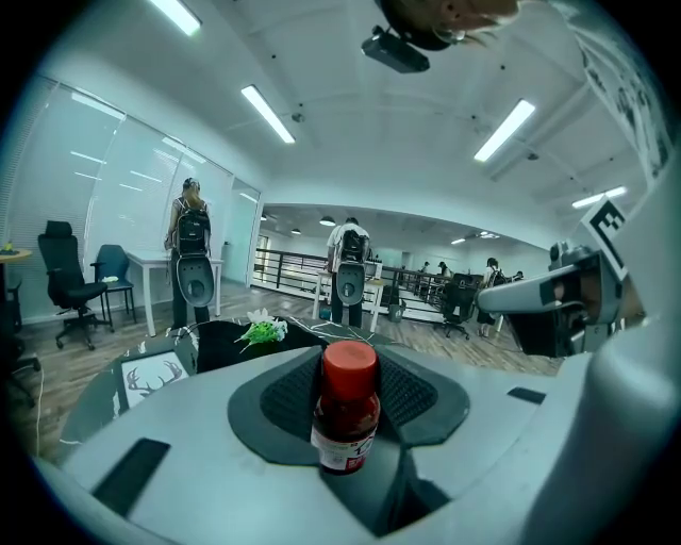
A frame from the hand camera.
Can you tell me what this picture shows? A fisheye view from a gripper shows a red-capped bottle between its jaws, with people wearing backpack-like gear standing at tables in a bright, open office-like room.
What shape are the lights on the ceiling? Most of them are long, thin rectangles.
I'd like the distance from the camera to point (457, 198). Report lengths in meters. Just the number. 2.79
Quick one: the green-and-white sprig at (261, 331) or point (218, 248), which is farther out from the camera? point (218, 248)
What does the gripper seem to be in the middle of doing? It seems to be gripping or about to grip a small bottle.
